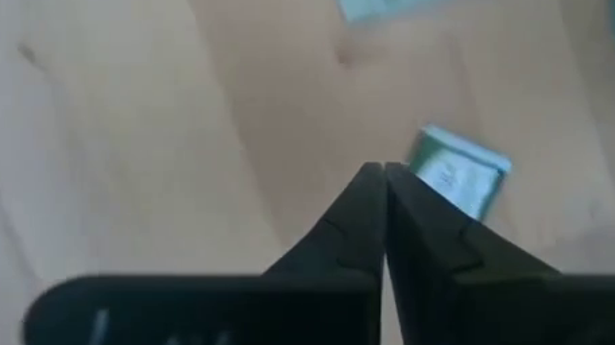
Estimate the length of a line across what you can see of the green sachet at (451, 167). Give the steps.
Physical size ≈ 4.0 cm
Edge pixels: (412, 148), (498, 191)
Size in the image = √((498 − 412)² + (191 − 148)²) = 96 px
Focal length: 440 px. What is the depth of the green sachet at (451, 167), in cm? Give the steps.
Depth = focal length × physical size ÷ size in the image = 440 × 4.0 ÷ 96 = 18.3 cm
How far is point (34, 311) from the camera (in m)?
0.034
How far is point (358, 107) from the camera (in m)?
0.176
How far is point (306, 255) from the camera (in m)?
0.061
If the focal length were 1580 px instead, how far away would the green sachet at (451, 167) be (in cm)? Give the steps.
Depth = focal length × physical size ÷ size in the image = 1580 × 4.0 ÷ 96 = 65.8 cm
